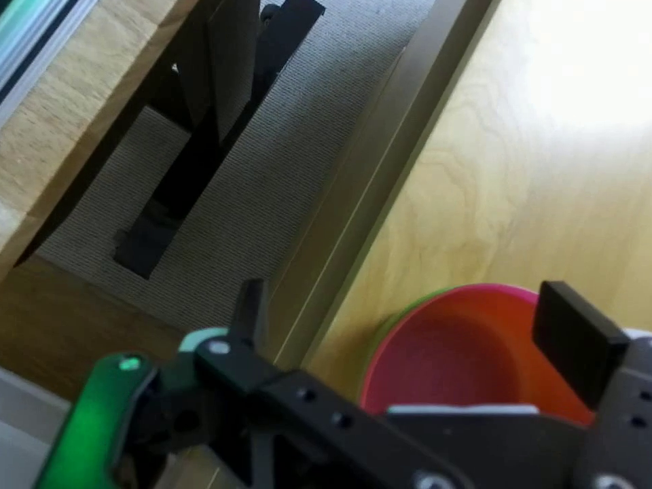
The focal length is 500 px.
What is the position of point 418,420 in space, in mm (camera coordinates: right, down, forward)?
(17, 33, 94)

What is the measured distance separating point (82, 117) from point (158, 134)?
29.76 inches

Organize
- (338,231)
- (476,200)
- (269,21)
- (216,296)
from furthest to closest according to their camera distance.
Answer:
(216,296) > (269,21) > (338,231) > (476,200)

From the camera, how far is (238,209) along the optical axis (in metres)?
1.025

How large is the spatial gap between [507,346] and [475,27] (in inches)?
7.62

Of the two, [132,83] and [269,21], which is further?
[269,21]

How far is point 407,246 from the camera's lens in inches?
11.09

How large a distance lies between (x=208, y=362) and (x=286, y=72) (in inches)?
40.10

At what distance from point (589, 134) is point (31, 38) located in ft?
1.037

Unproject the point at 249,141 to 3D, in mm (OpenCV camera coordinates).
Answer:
(-160, -214, 1031)

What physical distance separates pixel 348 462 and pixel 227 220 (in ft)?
3.196

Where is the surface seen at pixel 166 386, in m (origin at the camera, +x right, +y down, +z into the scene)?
(-0.035, 0.031, 0.108)

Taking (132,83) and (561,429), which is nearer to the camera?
(561,429)

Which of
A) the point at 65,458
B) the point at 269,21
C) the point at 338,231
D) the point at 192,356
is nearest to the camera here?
the point at 65,458

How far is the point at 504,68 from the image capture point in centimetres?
29.7

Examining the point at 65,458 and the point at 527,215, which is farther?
the point at 527,215

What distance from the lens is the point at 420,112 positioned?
32.0 centimetres

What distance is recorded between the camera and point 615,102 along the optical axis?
310 millimetres

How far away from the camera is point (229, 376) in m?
0.102

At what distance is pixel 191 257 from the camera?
1008mm

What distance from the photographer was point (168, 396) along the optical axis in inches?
4.23

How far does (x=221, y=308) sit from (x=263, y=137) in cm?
36.5

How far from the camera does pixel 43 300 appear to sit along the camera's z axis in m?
0.963
